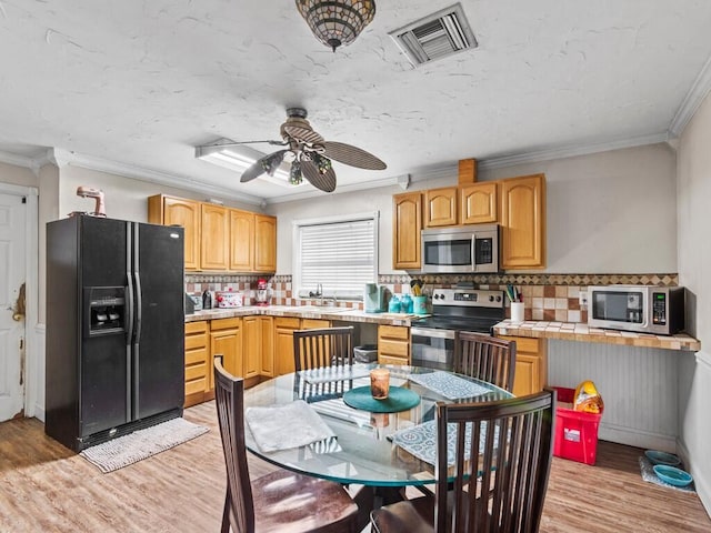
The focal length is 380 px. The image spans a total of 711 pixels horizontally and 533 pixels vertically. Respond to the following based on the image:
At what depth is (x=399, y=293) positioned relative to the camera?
4242 millimetres

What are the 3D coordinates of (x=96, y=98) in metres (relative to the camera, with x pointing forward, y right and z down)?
(2.41, -1.65, -1.07)

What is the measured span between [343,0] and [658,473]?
3.23m

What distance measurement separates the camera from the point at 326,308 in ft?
15.1

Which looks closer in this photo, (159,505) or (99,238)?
(159,505)

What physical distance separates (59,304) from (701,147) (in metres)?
4.72

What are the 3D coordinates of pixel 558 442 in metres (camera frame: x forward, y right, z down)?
(2.76, 1.48, 1.28)

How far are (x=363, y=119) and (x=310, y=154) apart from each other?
24.4 inches

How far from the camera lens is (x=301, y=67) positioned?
204cm

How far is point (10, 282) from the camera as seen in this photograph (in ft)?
11.4

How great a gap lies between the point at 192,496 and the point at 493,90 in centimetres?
303

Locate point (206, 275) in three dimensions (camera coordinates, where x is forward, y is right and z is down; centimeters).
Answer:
(458, -180, 11)

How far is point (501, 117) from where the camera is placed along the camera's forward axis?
267cm

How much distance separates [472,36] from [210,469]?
3001 mm

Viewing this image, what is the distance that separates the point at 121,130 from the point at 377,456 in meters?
3.02

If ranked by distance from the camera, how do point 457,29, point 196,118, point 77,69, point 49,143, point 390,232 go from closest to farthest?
point 457,29, point 77,69, point 196,118, point 49,143, point 390,232

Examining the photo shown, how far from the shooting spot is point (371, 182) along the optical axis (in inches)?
174

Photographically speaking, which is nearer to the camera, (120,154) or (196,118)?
(196,118)

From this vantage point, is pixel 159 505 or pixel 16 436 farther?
pixel 16 436

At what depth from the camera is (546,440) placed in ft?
3.63

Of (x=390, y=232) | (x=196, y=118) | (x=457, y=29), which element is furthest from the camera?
(x=390, y=232)

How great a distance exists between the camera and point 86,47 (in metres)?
1.87

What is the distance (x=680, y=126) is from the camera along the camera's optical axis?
2678 mm
